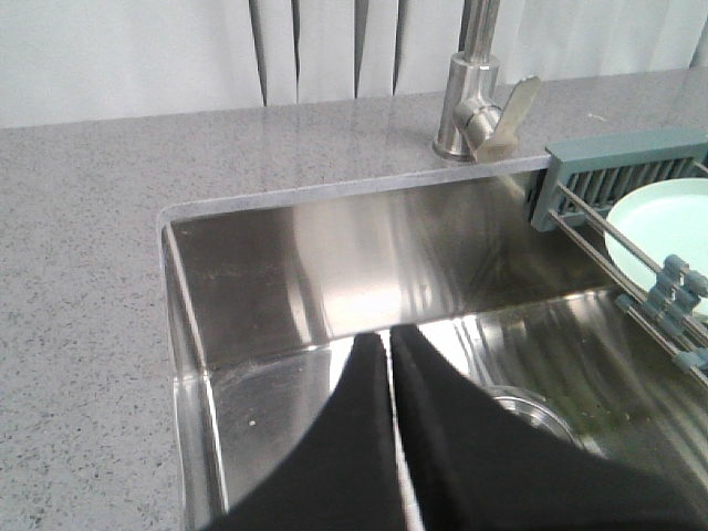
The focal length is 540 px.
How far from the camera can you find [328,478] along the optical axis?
2.54 inches

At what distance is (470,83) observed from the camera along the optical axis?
469mm

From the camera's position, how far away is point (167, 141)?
507 mm

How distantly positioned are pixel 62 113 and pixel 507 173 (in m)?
0.430

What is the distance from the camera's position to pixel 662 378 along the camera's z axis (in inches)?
22.17

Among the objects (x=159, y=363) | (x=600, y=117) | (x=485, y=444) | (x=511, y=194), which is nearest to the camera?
(x=485, y=444)

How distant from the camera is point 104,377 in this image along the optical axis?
303mm

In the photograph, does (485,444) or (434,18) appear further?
(434,18)

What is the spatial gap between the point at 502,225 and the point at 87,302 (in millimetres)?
400

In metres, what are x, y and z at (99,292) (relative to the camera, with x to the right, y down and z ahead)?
(-0.157, 0.033, 0.354)

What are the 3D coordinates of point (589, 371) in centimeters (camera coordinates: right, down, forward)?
(25.5, 13.5, 56.8)

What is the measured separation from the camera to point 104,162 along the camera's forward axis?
1.558 feet

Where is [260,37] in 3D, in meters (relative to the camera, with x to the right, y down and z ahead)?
(-0.086, -0.213, 0.571)

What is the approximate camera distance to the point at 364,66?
602mm

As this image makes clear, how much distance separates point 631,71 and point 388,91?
1.221 feet

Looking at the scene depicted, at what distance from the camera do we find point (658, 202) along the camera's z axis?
0.549 metres

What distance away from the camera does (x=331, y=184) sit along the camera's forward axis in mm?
472

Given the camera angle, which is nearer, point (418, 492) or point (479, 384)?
point (418, 492)

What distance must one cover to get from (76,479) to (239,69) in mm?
421

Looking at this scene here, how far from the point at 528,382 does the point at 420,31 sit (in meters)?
0.396

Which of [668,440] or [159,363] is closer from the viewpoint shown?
[159,363]

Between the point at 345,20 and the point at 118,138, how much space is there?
256 mm

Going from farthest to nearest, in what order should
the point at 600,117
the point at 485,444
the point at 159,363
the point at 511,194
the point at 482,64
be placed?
the point at 600,117, the point at 511,194, the point at 482,64, the point at 159,363, the point at 485,444
